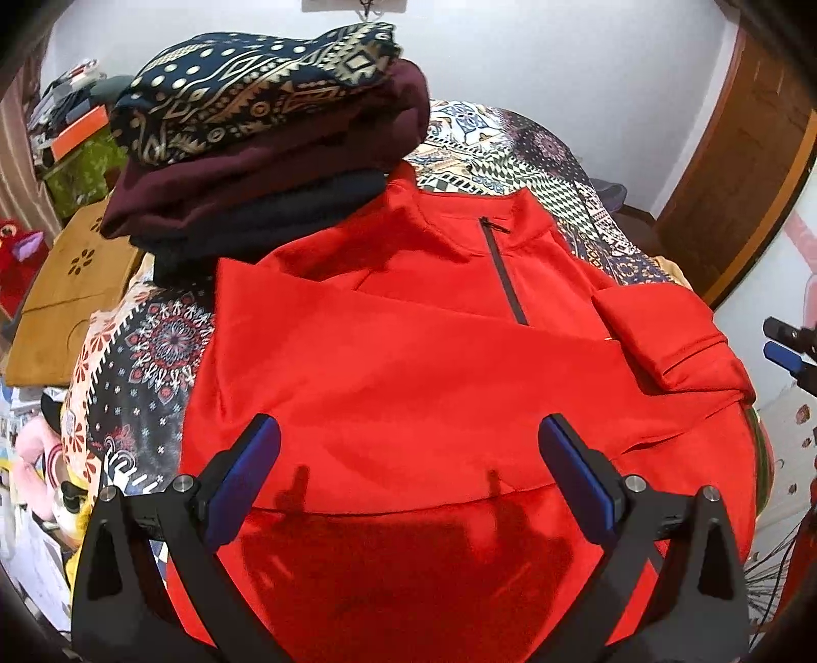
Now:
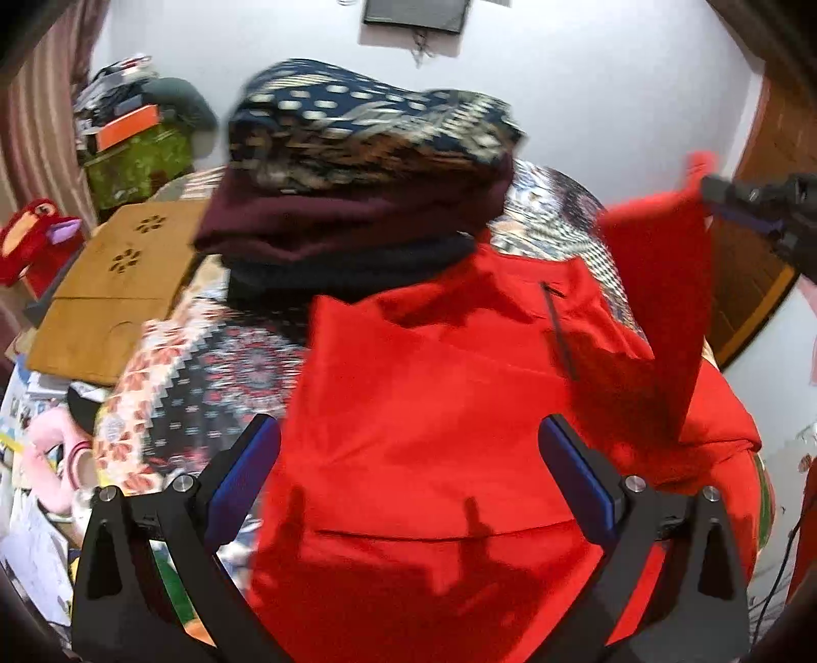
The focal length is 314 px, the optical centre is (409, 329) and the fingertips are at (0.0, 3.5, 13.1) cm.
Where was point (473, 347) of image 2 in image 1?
[398, 293]
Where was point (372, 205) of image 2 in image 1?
[247, 155]
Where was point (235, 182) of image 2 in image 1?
[130, 164]
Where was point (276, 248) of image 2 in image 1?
[167, 219]
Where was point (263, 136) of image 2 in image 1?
[138, 116]
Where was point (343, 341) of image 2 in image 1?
[246, 303]
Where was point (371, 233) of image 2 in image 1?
[252, 184]
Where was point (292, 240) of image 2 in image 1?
[184, 208]
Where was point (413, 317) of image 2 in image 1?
[323, 268]
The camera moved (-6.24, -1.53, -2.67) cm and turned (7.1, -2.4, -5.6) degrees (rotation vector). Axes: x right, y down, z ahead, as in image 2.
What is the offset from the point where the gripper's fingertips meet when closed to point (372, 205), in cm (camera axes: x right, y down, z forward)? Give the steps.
Match in image 1: (247, 155)
Lens distortion: too large to triangulate
Estimated depth ≈ 20.8 cm
Right of the camera ≈ -2.6 cm
Down from the camera ≈ -8.8 cm
From the fingertips = (right, down, depth) − fingertips = (-2.6, -8.8, 20.8) − (0.0, 3.5, 13.1) = (-2.6, -12.3, 7.7) cm
Would closing now pinch that exact spot? no
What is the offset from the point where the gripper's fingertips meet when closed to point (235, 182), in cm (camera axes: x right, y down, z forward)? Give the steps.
Match in image 1: (130, 164)
Lens distortion: too large to triangulate
Estimated depth ≈ 18.8 cm
Right of the camera ≈ -12.8 cm
Down from the camera ≈ -10.9 cm
From the fingertips = (right, down, depth) − fingertips = (-12.8, -10.9, 18.8) − (0.0, 3.5, 13.1) = (-12.8, -14.4, 5.7) cm
Would closing now pinch that exact spot? no
